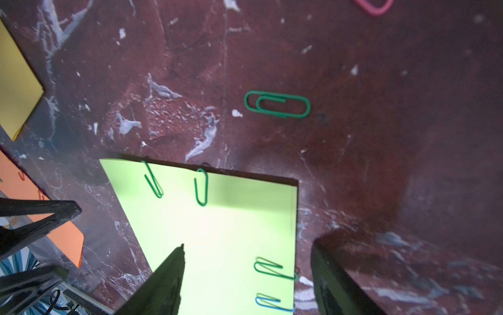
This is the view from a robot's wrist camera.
<question>If the wrist camera were aimed at the orange document @ column 63, row 233, which way should it pan to aim at the green paperclip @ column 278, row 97, left or right?</question>
<answer>right</answer>
<question>Suppose a bug flipped the camera feed horizontally. Would the green paperclip then show up to the left or right of the orange document @ column 63, row 233?</question>
<answer>left</answer>
<question>Of the statements the green paperclip is nearer or the yellow document @ column 243, row 226 is nearer, regarding closeness to the lens, which one is an error?</question>
<answer>the yellow document is nearer</answer>
<question>Suppose a person claims the green paperclip is farther from the lens than the orange document @ column 63, row 233. Is that person right or wrong?</question>
<answer>wrong</answer>
